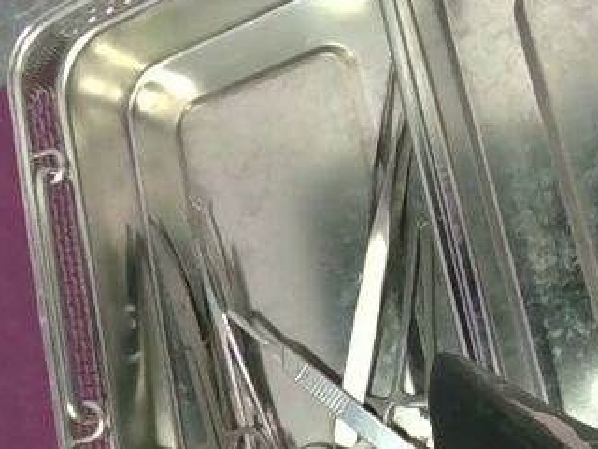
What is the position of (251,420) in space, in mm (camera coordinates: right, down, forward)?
(-21, 86, 352)

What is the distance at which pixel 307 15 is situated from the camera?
0.36 meters

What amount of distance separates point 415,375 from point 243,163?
4.82 inches

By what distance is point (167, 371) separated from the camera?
14.59 inches

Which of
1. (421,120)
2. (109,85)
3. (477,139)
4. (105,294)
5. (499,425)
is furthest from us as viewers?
(109,85)

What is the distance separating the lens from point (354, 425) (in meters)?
0.32

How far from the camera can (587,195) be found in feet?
1.00

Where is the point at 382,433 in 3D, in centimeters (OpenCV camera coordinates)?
(3.2, 8.2, 31.7)

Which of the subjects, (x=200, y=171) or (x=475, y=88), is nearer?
(x=475, y=88)

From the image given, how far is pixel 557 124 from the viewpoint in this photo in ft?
1.03

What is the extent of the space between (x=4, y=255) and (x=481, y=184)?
262 millimetres

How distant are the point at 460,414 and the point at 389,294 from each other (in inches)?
7.64

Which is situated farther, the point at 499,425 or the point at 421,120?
the point at 421,120

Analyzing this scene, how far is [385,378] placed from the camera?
325 mm

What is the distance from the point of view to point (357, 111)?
0.35 metres

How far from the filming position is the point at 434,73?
295mm

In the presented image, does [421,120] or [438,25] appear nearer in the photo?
[421,120]

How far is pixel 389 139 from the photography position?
33.5cm

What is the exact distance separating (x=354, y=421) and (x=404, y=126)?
11.9 cm

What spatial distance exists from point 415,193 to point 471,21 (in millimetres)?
71

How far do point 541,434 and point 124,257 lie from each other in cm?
28.7

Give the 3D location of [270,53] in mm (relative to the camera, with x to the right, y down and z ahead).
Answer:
(-14, -76, 368)

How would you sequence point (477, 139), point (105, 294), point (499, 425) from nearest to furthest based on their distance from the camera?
1. point (499, 425)
2. point (477, 139)
3. point (105, 294)
